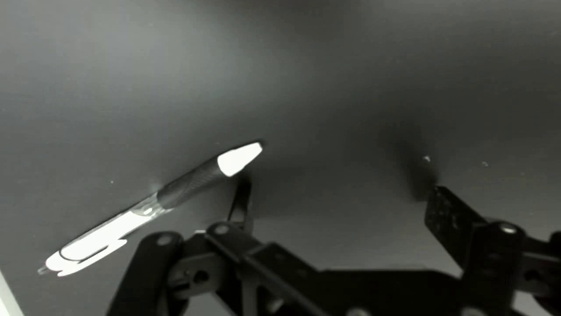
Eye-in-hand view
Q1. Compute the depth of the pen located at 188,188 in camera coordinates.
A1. 0.153 meters.

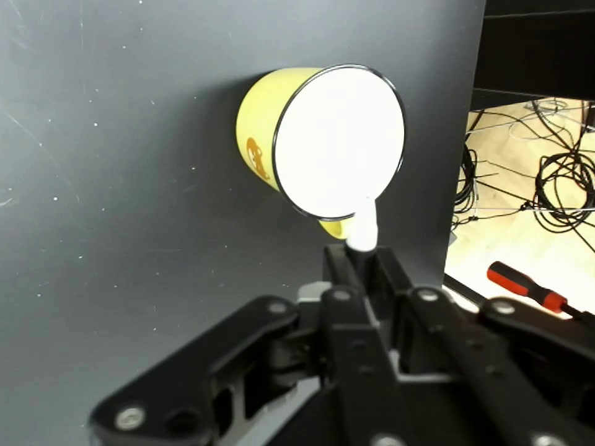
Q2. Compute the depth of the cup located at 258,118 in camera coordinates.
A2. 0.289 meters.

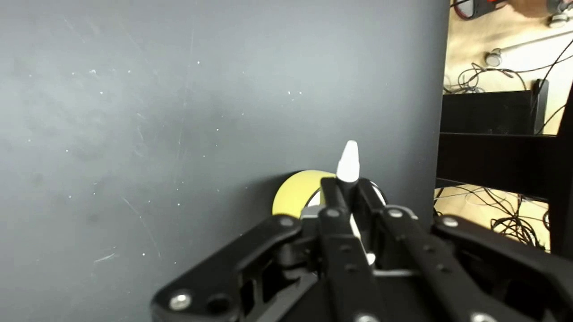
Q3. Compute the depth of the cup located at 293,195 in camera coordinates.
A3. 0.308 meters.

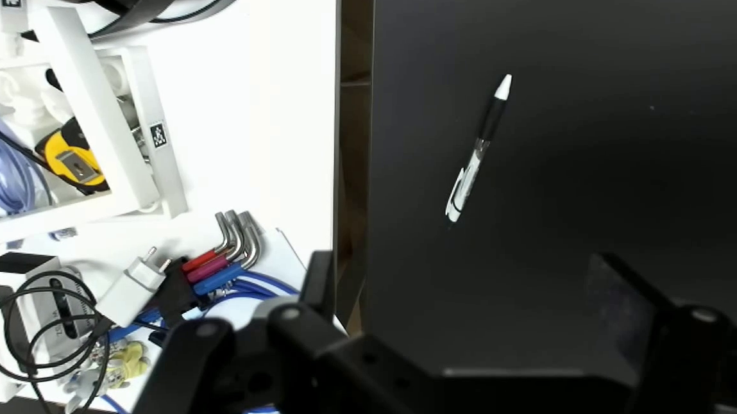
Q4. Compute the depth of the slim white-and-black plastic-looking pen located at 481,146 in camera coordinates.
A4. 0.392 meters.

